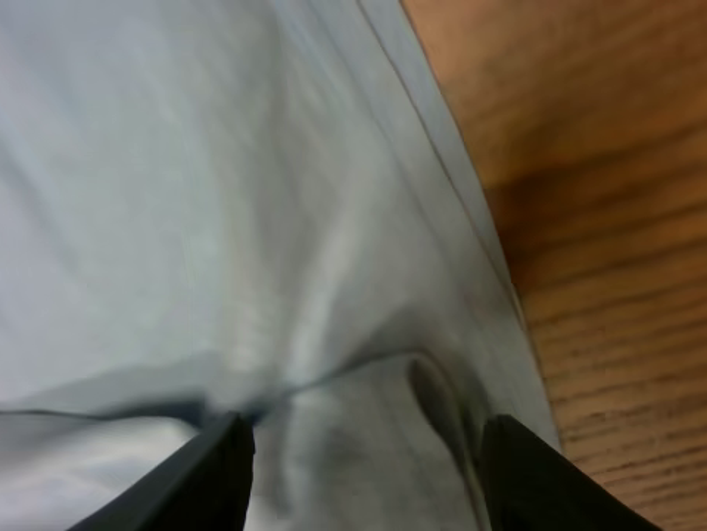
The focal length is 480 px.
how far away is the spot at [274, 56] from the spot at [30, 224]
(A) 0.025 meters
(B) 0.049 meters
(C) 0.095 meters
C

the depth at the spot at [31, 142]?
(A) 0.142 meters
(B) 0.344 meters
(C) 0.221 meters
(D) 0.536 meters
A

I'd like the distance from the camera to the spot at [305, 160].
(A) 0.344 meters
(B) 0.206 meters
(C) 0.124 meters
C

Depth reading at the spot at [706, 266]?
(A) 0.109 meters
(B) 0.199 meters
A

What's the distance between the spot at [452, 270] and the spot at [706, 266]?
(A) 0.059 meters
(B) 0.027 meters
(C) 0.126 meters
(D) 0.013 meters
A

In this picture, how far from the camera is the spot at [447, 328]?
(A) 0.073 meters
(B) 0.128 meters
B

